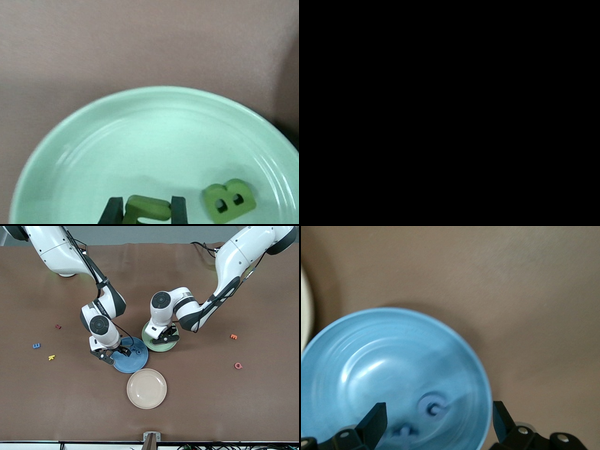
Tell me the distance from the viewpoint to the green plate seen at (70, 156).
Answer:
19.9 centimeters.
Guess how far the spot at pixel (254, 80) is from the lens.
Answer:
19.1 centimeters.
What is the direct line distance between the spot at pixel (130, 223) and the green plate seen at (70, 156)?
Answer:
7.0 centimeters.
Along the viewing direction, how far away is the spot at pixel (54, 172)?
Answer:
19.9 centimeters.
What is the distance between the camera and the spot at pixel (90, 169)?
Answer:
20.4 centimeters.
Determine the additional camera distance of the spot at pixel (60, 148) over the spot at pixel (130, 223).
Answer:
4.1 centimeters.
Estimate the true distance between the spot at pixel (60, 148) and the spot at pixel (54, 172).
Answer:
2.0 centimeters.
